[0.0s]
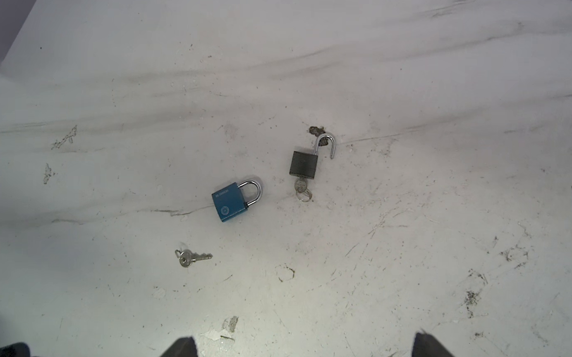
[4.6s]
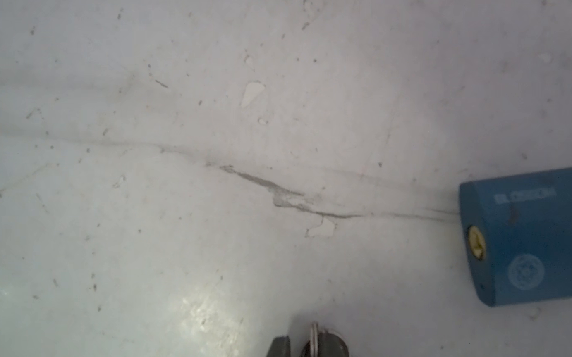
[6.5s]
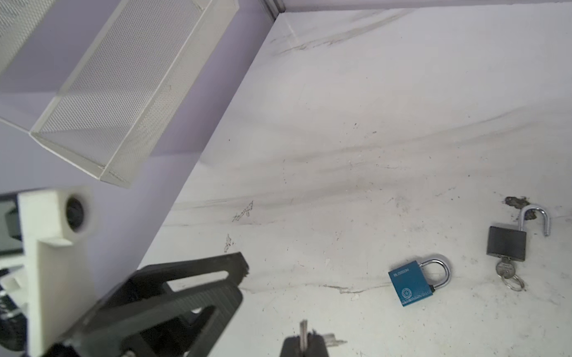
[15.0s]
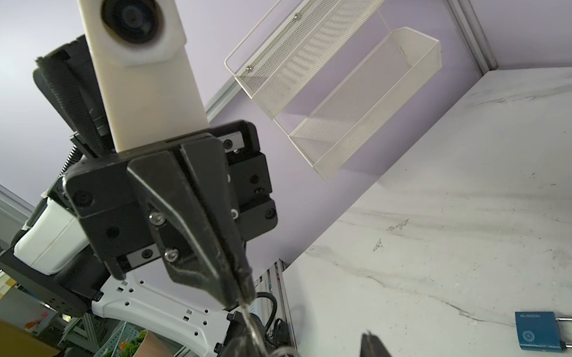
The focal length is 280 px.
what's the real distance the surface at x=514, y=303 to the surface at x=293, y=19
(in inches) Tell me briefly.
That's roughly 23.1 inches.
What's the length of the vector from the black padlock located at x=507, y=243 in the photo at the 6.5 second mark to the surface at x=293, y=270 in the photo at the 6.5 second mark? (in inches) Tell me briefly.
Approximately 10.0 inches.
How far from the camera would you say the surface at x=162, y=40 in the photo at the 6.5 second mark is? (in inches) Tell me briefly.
It's 18.7 inches away.
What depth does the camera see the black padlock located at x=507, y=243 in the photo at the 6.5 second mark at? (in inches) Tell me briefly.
Estimated at 10.7 inches.
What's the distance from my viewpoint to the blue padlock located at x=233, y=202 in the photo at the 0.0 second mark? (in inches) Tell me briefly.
It's roughly 13.9 inches from the lens.
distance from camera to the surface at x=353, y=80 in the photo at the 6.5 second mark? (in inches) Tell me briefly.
That's 18.5 inches.
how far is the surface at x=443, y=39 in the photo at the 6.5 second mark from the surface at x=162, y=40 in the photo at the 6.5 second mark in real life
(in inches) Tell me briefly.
About 17.4 inches apart.
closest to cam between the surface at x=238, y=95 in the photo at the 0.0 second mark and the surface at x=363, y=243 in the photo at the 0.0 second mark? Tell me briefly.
The surface at x=363, y=243 in the photo at the 0.0 second mark, I think.
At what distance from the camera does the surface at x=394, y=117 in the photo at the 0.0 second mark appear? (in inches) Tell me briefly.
Estimated at 13.9 inches.
